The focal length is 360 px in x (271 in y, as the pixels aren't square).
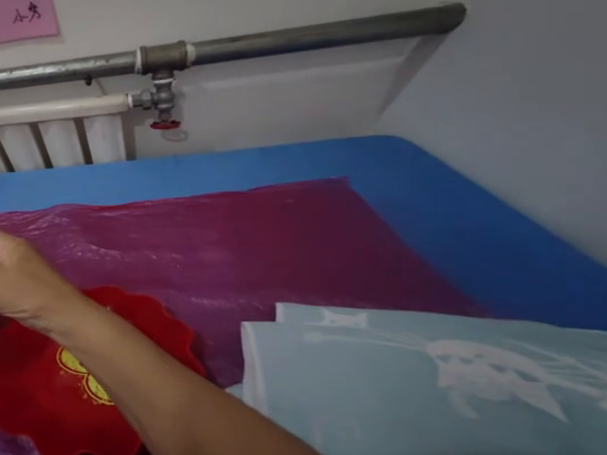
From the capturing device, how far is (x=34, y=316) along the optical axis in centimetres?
17.6

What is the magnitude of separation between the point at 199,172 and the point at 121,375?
50.9cm

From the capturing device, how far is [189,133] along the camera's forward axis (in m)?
0.731

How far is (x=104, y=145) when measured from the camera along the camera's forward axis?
2.018 feet

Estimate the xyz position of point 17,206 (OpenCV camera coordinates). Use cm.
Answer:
(-42.1, -4.7, 47.6)

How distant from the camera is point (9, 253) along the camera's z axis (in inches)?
7.30

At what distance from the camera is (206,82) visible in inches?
26.20

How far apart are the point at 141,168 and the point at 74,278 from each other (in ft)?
1.162

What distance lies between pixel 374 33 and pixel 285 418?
0.623 metres

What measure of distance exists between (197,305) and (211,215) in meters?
0.188

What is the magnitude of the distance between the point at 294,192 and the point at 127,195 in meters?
0.242

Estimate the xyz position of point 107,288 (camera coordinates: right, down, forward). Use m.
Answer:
(-0.179, 0.089, 0.349)

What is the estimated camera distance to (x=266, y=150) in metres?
0.759

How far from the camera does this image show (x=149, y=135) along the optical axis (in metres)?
0.700

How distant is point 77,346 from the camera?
0.191m

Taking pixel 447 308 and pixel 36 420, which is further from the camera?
pixel 447 308

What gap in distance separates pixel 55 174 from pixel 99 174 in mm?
94

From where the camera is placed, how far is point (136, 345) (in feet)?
0.667

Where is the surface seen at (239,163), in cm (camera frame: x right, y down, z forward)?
(-9.3, -15.0, 68.7)
